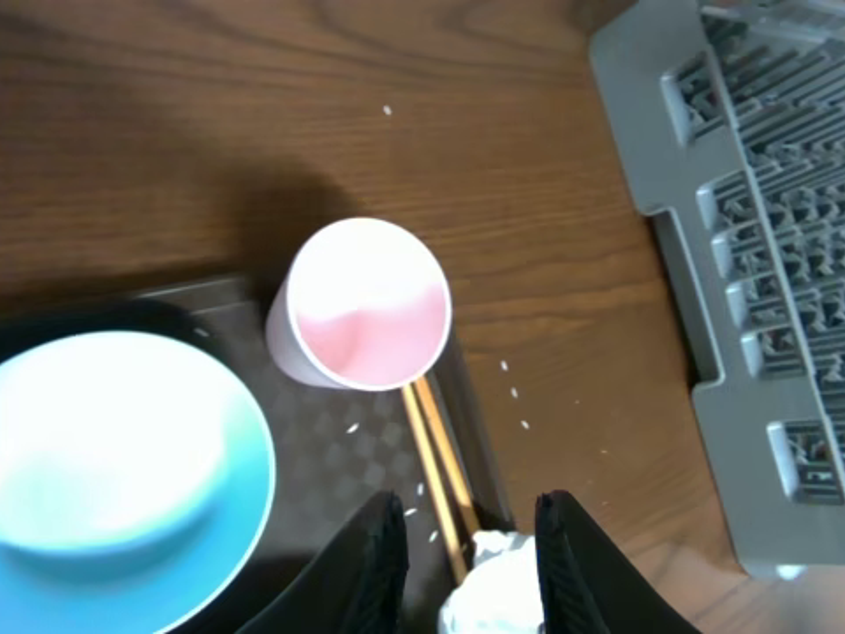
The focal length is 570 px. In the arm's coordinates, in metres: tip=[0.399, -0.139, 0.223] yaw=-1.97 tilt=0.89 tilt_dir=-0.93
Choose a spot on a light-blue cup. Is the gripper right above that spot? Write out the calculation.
Light-blue cup: at (69, 543)
Spot straight below the gripper: (235, 492)
Gap right in the image ≈ -0.059 m
Gap up in the image ≈ -0.022 m
Image right, in the arm's axes = (cos(yaw), sin(yaw)) = (cos(-1.97), sin(-1.97)) = (-0.389, -0.921)
Image up, in the arm's axes = (-sin(yaw), cos(yaw)) = (0.921, -0.389)
Move = gap right · image right + gap up · image up = -0.059 · (-0.389, -0.921) + (-0.022) · (0.921, -0.389) = (0.003, 0.063) m
Target = tip + move = (0.399, -0.139) + (0.003, 0.063) = (0.402, -0.076) m
Length of the move = √(0.003² + 0.063²) = 0.063 m
Lined up (within 0.02 m)? 0.063 ≥ 0.02, so no
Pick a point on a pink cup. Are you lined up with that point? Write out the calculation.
Pink cup: at (358, 319)
Spot straight below the gripper: (235, 492)
Gap right in the image ≈ 0.058 m
Gap up in the image ≈ 0.093 m
Image right, in the arm's axes = (cos(yaw), sin(yaw)) = (cos(-1.97), sin(-1.97)) = (-0.389, -0.921)
Image up, in the arm's axes = (-sin(yaw), cos(yaw)) = (0.921, -0.389)
Move = gap right · image right + gap up · image up = 0.058 · (-0.389, -0.921) + 0.093 · (0.921, -0.389) = (0.063, -0.090) m
Target = tip + move = (0.399, -0.139) + (0.063, -0.090) = (0.462, -0.229) m
Length of the move = √(0.063² + (-0.090)²) = 0.110 m
Lined up (within 0.02 m)? 0.110 ≥ 0.02, so no
